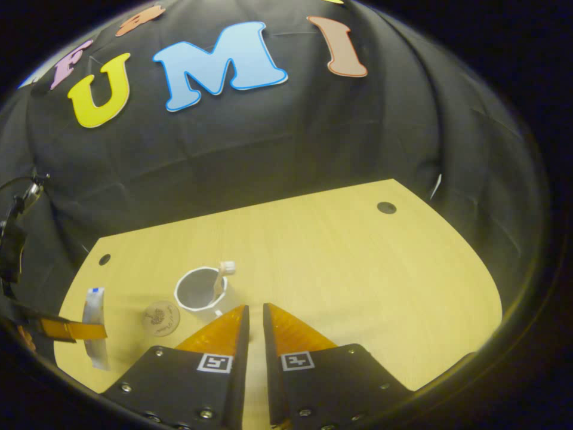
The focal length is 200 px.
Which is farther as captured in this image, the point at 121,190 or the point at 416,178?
the point at 416,178

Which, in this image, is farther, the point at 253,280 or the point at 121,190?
the point at 121,190

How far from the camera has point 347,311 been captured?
0.255 metres

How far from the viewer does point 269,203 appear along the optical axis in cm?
54.8

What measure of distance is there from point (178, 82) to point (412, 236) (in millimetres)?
732

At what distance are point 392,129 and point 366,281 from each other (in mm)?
572

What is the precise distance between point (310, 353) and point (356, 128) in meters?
0.629

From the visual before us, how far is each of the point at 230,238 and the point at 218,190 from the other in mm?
195

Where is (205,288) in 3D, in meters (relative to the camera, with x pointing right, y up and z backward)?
(-0.122, -0.130, -0.254)

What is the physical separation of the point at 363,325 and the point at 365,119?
614 millimetres

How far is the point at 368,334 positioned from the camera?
0.213 m

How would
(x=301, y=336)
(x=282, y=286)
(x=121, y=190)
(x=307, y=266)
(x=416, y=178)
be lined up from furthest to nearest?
(x=416, y=178)
(x=121, y=190)
(x=307, y=266)
(x=282, y=286)
(x=301, y=336)

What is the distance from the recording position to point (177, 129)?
16.43 inches

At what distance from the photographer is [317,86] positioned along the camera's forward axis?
0.416 metres

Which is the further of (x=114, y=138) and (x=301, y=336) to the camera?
(x=114, y=138)

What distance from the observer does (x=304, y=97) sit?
42.6 centimetres

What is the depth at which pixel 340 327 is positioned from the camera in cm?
23.2

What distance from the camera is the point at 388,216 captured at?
43.7 cm

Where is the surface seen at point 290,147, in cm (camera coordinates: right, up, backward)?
(1.8, 21.5, -50.7)

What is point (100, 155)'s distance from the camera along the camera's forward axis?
377 mm

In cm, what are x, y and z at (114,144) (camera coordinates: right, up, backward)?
(-52.6, 26.6, -38.1)

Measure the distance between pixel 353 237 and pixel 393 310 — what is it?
0.198 metres

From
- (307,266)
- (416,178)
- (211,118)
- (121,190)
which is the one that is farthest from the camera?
(416,178)
